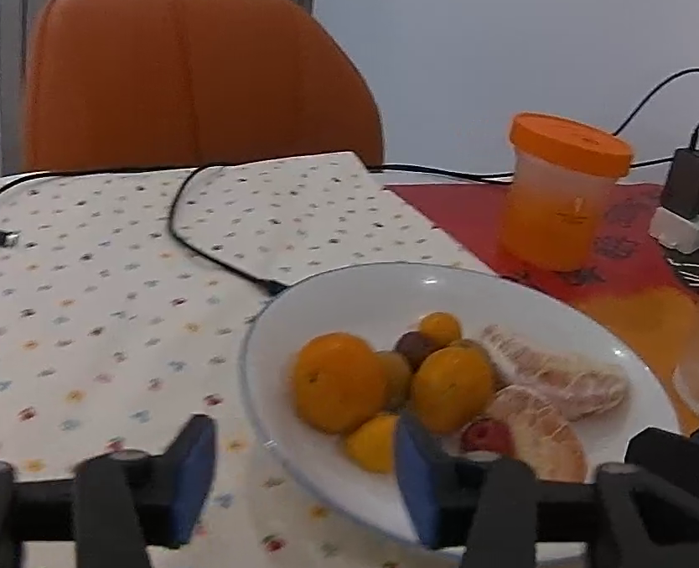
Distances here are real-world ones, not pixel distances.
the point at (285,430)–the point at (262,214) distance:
26 centimeters
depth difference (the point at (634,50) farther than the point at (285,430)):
62 centimeters
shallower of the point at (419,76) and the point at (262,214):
the point at (262,214)
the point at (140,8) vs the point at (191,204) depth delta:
15 centimeters
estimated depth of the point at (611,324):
43 centimeters
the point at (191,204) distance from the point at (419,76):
102 centimeters
